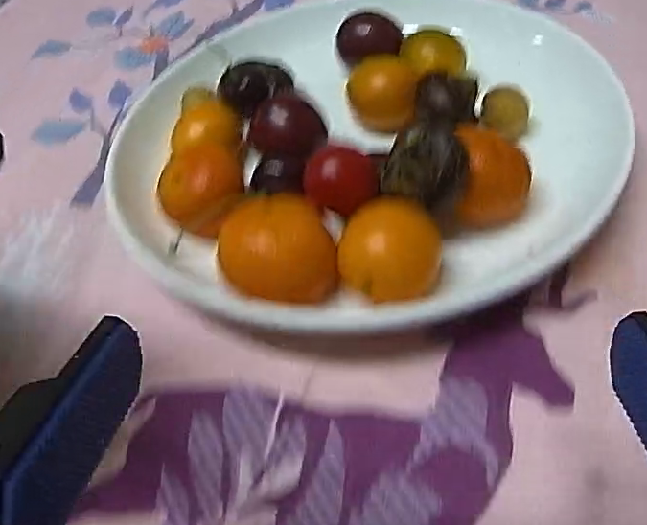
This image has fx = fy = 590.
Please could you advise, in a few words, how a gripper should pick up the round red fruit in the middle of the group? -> Grip gently from above; avoid squashing it.
depth from camera for the surface at (x=254, y=523)
(in cm) Return JSON. -> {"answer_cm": 18.9}
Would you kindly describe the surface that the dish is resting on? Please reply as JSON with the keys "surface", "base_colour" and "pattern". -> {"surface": "patterned cloth", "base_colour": "pink", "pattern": "a purple animal shape and branches with leaves"}
As seen in the photo, which lies farther from the camera: the surface at (x=86, y=432) or the yellowish small fruit at (x=506, y=109)? Return JSON. -> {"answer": "yellowish small fruit at (x=506, y=109)"}
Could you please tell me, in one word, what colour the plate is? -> White
